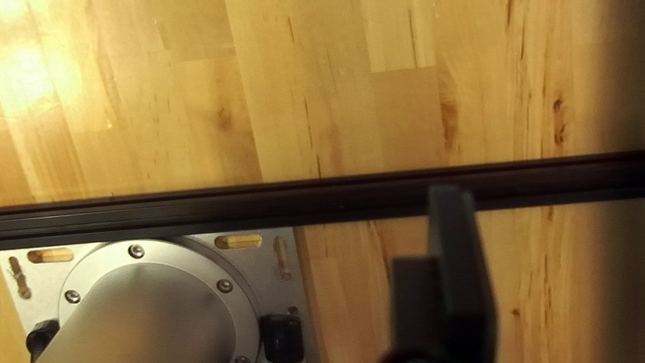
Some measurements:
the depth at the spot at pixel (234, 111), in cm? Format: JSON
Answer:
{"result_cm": 45.2}
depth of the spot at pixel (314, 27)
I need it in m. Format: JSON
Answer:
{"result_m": 0.427}
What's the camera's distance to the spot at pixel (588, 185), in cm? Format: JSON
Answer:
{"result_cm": 43.4}
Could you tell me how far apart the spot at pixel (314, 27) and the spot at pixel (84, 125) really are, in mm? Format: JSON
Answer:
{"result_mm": 146}
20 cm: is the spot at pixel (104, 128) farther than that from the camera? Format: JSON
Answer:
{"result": true}
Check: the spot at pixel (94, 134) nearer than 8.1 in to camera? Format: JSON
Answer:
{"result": false}
